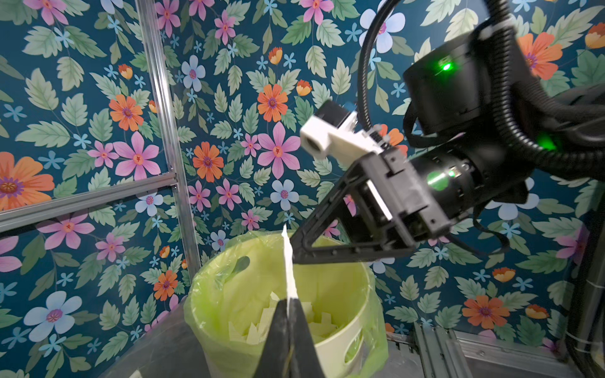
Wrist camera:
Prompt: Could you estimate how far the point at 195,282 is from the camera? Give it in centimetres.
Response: Roughly 31.3 centimetres from the viewpoint.

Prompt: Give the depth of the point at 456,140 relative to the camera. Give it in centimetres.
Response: I'd say 17.2 centimetres.

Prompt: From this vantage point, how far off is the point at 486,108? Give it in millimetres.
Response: Roughly 157 millimetres from the viewpoint.

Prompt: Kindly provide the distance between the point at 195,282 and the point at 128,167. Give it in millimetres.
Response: Straight line: 440 millimetres.

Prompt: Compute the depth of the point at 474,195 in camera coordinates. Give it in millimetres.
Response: The camera is 161 millimetres from the point at 474,195.

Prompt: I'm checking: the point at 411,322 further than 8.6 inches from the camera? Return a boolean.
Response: False

